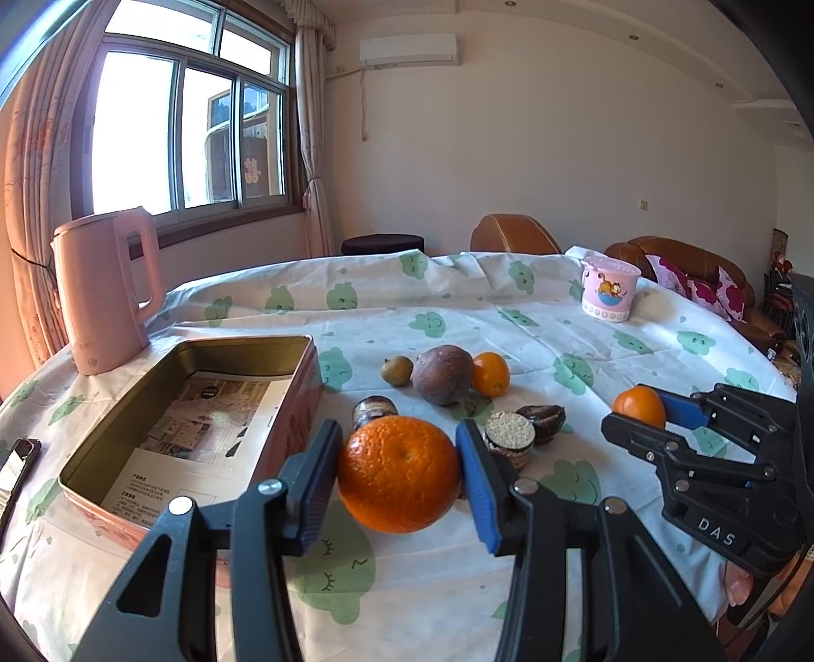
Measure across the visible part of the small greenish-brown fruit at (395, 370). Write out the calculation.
Physical size ≈ 2.6 cm
Edges: (392, 385), (400, 355)
Apparent size = √((400 - 392)² + (385 - 355)²) = 31 px
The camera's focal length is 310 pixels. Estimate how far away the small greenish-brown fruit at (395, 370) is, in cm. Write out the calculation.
Distance from the camera = focal length × physical size / apparent size = 310 × 2.6 / 31 = 26.0 cm
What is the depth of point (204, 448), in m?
0.192
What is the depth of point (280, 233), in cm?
190.6
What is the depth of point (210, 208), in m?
1.300
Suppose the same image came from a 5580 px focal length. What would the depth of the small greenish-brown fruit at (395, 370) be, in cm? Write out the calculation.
Distance from the camera = focal length × physical size / apparent size = 5580 × 2.6 / 31 = 468.0 cm
